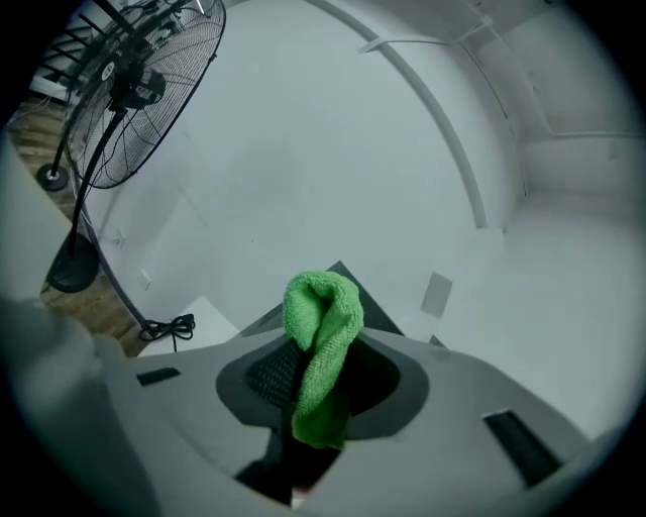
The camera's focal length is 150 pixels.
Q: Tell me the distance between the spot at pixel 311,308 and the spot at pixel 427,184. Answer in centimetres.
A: 86.2 centimetres or so.
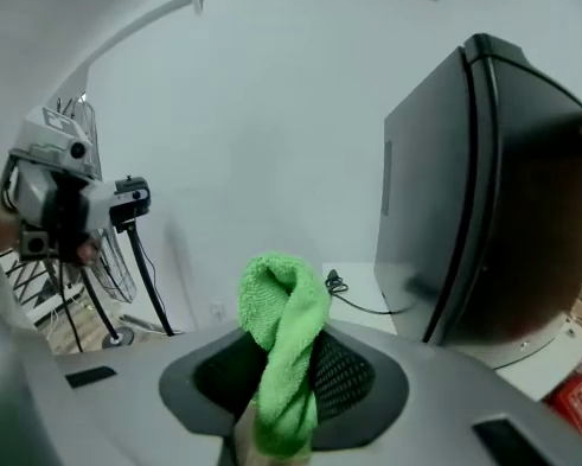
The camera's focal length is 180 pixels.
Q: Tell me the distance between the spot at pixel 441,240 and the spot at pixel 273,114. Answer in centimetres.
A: 72.2 centimetres or so.
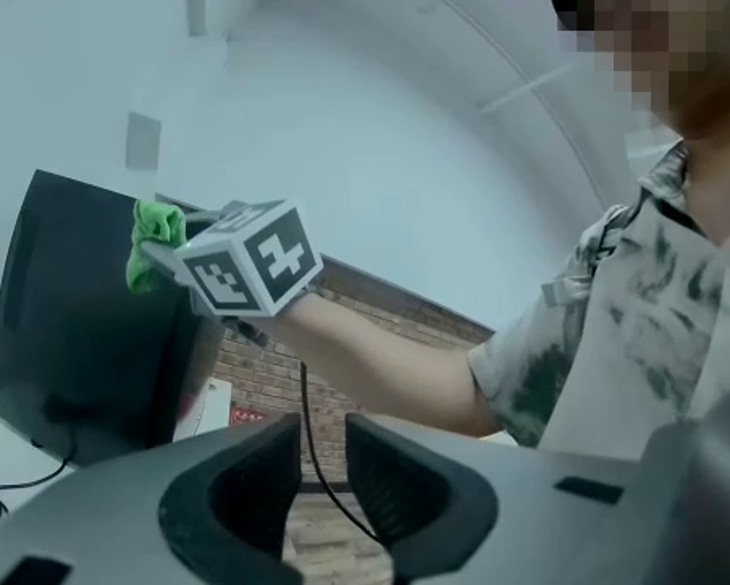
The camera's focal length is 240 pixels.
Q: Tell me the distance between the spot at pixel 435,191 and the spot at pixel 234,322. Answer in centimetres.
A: 153.7 centimetres or so.
